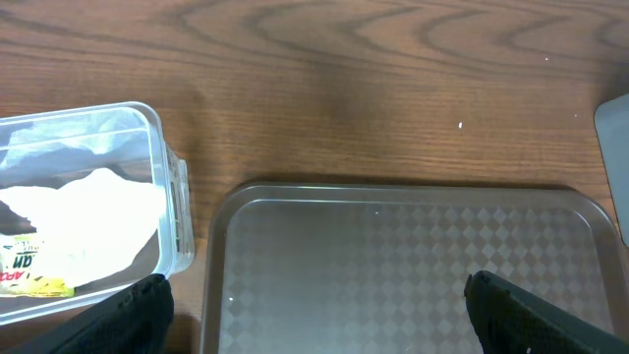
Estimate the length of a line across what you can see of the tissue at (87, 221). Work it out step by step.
Actual span ~ 9.1 cm
Edges: (79, 180), (99, 278)
Span in the image = sqrt((99 - 79)**2 + (278 - 180)**2) = 100 px
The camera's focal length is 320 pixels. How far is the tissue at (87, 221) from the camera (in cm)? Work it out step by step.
Depth = focal length * actual span / span in the image = 320 * 9.1 / 100 = 29.1 cm
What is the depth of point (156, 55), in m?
0.348
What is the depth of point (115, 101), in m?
0.330
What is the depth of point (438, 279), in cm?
31.1
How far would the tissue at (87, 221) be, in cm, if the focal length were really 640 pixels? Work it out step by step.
Depth = focal length * actual span / span in the image = 640 * 9.1 / 100 = 58.2 cm
